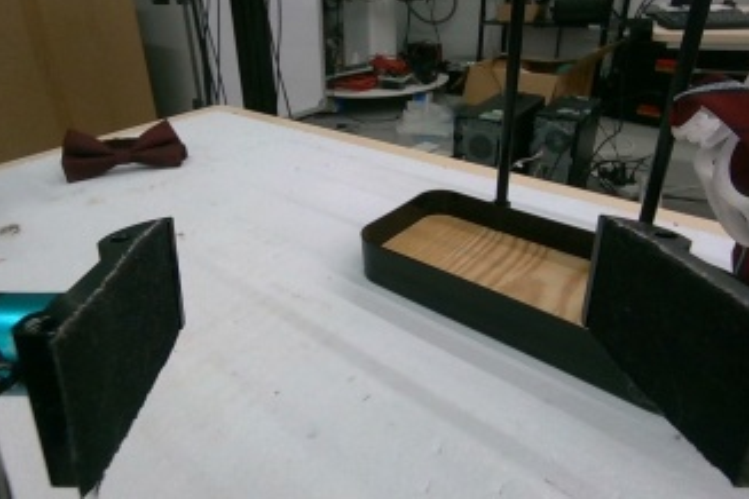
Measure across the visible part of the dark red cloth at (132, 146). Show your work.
Real size ~ 11.8 cm
Opposite edges: (63, 157), (179, 140)
Apparent size = sqrt((179 - 63)**2 + (157 - 140)**2) = 117 px
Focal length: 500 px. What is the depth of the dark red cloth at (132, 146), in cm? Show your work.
Depth = focal length * real size / apparent size = 500 * 11.8 / 117 = 50.4 cm
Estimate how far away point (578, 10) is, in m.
2.544
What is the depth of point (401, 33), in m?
3.409
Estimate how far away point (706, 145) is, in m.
0.211
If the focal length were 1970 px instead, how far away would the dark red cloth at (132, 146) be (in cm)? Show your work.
Depth = focal length * real size / apparent size = 1970 * 11.8 / 117 = 198.7 cm
